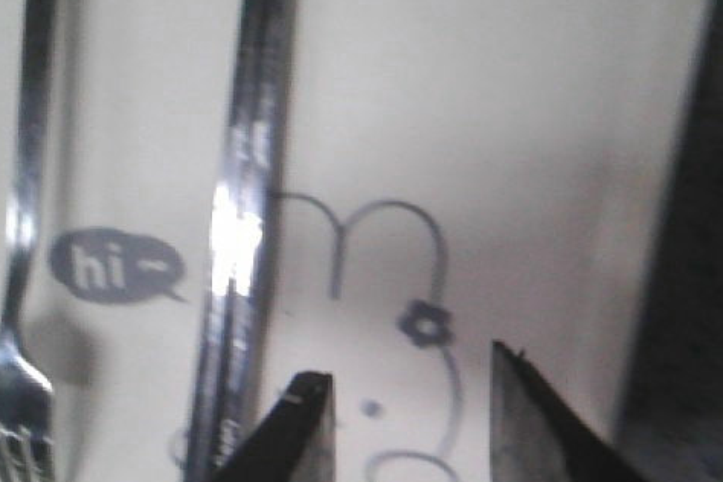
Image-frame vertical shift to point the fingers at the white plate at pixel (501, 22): Up
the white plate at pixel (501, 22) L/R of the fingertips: Right
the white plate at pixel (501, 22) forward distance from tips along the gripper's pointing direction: 5.7 centimetres
